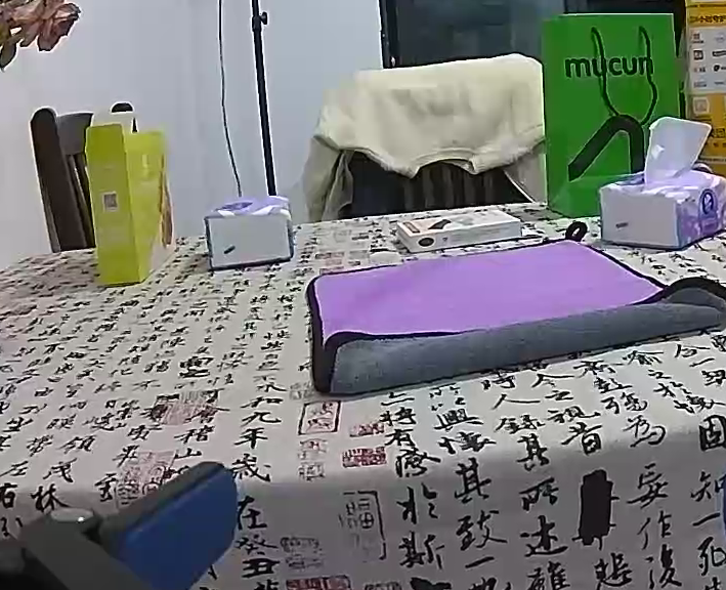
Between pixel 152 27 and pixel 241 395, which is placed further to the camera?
pixel 152 27

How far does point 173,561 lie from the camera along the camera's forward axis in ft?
0.390

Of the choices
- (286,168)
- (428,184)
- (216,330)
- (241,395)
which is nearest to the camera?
(241,395)

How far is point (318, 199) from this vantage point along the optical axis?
184.3 centimetres

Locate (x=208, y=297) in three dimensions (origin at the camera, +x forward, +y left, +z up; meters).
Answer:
(0.763, 0.157, -0.003)

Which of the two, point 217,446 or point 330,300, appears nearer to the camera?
point 217,446

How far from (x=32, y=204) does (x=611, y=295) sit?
0.978m

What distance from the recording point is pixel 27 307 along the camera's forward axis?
2.661 ft

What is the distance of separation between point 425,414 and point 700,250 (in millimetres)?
443

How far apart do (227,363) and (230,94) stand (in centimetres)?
171.6

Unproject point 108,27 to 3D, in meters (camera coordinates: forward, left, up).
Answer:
(1.557, 0.579, 0.579)

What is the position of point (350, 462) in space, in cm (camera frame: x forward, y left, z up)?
(38.4, 0.7, -8.5)

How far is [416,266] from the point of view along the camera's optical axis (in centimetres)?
75.6

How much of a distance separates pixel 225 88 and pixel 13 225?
3.669 ft

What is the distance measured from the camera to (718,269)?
25.71 inches

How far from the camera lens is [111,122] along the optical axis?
0.874 m

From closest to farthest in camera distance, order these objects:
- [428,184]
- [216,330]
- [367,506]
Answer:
[367,506] < [216,330] < [428,184]

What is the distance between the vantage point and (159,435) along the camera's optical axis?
1.448ft

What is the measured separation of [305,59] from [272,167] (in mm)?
345

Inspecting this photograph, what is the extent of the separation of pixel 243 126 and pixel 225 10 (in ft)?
1.129

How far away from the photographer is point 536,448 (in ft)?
1.221

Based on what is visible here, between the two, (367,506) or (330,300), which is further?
(330,300)

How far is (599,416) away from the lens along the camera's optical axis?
0.394m
